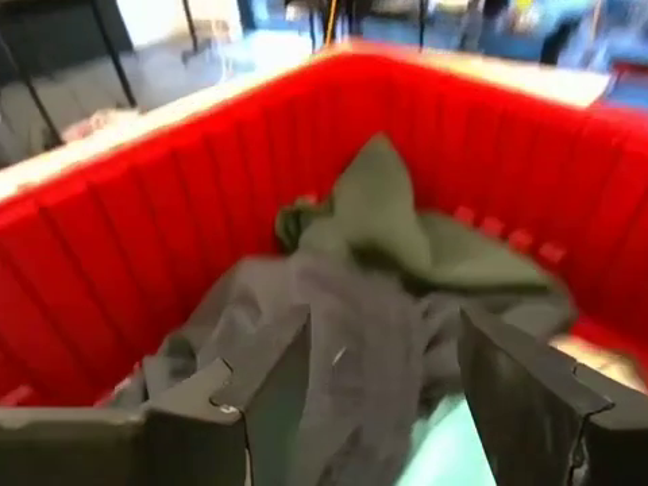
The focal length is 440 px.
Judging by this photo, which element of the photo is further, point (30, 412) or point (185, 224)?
point (185, 224)

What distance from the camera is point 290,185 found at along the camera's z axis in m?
0.458

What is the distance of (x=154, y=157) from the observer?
336 mm

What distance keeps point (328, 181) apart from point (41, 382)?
0.321 m

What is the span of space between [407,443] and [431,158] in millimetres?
310

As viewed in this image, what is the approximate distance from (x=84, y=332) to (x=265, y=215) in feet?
0.622

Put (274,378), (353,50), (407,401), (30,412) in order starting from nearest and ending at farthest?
(30,412) < (274,378) < (407,401) < (353,50)

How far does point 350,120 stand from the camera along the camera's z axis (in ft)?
1.576

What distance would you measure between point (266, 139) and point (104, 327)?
21.2 cm

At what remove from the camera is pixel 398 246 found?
0.376 meters

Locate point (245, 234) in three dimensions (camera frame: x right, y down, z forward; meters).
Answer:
(-0.077, -0.009, 0.435)

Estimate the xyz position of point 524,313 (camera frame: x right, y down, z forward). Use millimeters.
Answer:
(149, 53, 317)

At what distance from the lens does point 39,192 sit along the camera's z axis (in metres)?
0.295

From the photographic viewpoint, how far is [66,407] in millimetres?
350

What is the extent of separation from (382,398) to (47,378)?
25.5 cm

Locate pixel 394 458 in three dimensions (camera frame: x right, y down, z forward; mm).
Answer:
(37, 113, 226)

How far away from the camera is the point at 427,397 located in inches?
10.47

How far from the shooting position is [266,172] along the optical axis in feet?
1.401

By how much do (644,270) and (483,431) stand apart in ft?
1.150

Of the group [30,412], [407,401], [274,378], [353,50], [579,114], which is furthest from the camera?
[353,50]

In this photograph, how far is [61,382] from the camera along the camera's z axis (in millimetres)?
341

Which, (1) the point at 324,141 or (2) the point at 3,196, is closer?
(2) the point at 3,196

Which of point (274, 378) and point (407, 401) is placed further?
point (407, 401)
